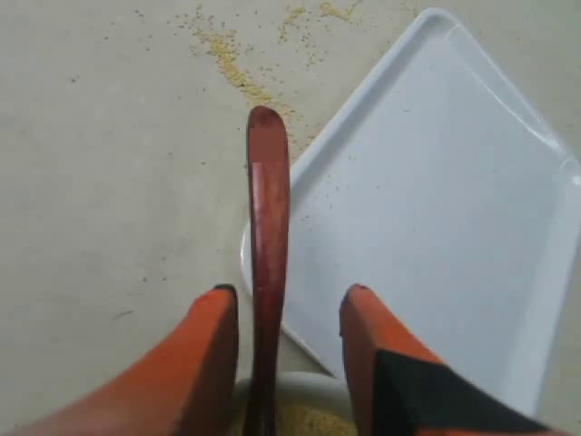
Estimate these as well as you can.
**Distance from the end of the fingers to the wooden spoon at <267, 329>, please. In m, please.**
Estimated at 0.019 m.

